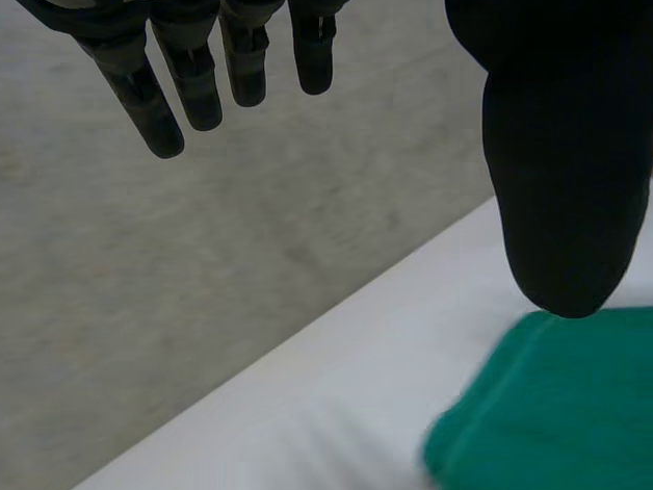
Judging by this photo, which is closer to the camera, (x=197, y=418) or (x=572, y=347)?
(x=572, y=347)

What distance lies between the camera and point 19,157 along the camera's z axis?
522 millimetres

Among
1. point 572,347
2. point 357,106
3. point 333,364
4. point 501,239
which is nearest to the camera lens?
point 572,347

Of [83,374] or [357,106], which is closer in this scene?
[83,374]

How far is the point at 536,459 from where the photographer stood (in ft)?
0.80

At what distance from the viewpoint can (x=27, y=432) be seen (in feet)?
1.73

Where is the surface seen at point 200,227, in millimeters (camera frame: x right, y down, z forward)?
(-187, -26, 605)

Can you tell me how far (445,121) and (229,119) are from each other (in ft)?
1.31

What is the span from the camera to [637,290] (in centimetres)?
33.5

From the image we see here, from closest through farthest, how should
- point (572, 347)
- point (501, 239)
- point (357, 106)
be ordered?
point (572, 347)
point (501, 239)
point (357, 106)

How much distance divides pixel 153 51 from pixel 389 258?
1.600 ft

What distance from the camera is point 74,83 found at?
1.784 ft

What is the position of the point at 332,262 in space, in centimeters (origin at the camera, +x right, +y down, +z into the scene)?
(0.9, 3.0, 68.4)

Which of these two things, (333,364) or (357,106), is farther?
(357,106)

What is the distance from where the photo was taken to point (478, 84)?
79.3 centimetres

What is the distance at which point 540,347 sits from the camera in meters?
0.33

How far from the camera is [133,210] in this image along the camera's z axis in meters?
0.57

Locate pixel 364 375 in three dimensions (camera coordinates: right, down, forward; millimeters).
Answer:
(40, 138, 432)

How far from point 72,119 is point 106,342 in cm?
30.6

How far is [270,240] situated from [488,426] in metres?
0.43

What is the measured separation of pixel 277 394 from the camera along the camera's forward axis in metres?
0.49

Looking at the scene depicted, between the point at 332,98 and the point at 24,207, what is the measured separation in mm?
471

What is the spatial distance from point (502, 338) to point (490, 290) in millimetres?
103
